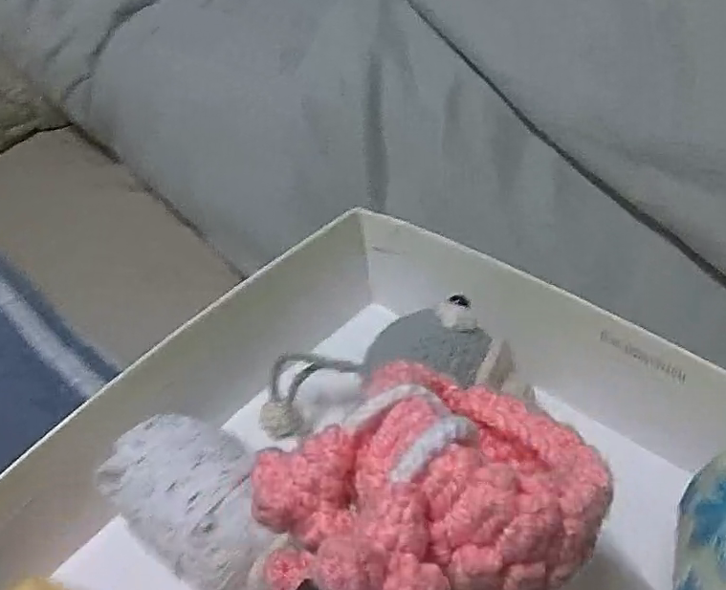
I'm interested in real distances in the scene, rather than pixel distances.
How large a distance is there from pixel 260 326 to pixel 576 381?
122 millimetres

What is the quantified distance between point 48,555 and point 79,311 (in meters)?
0.169

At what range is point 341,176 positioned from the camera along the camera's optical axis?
31.6cm

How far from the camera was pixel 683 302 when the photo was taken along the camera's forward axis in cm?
23.1

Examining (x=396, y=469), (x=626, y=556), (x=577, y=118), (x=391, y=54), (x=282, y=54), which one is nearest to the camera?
(x=396, y=469)

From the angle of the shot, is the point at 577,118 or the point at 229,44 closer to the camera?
the point at 577,118

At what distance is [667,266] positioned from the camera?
23.6cm

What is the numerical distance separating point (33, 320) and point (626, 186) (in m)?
0.290

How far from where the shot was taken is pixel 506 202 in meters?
0.274

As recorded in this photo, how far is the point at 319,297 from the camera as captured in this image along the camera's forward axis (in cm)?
29.7

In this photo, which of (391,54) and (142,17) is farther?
(142,17)

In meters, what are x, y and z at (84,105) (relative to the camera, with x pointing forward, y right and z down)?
(0.449, -0.187, -0.134)

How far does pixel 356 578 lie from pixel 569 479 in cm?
4.2

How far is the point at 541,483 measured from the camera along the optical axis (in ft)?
0.355

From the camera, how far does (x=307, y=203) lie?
0.328 metres

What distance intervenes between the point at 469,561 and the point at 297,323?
0.664 feet

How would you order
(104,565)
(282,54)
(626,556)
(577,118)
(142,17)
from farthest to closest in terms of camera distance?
(142,17) > (282,54) > (577,118) > (104,565) > (626,556)

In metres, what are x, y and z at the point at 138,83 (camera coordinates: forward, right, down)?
(0.401, -0.134, -0.130)

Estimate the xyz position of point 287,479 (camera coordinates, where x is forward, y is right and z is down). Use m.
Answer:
(0.123, -0.014, 0.032)

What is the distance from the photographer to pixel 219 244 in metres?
0.383

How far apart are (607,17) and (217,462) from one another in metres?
0.219

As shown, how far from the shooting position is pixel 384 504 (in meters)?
0.101

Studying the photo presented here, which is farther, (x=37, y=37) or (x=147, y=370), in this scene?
(x=37, y=37)
